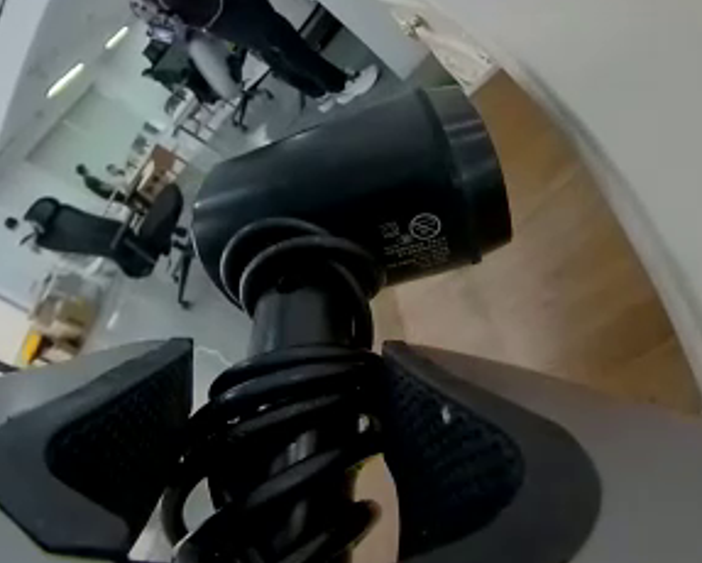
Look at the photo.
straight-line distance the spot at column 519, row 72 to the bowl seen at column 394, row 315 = Not visible
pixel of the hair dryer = column 370, row 197
